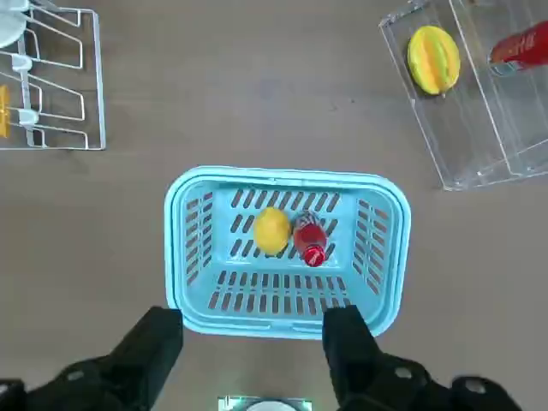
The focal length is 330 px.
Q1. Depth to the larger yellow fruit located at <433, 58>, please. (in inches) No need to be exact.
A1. approximately 20 in

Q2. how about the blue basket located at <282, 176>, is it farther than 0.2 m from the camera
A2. yes

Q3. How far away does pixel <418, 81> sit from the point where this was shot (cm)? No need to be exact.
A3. approximately 53 cm

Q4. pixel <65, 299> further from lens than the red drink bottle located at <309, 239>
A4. yes

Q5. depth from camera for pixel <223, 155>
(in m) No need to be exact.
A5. approximately 0.59 m

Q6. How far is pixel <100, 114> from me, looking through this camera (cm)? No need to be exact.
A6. approximately 58 cm

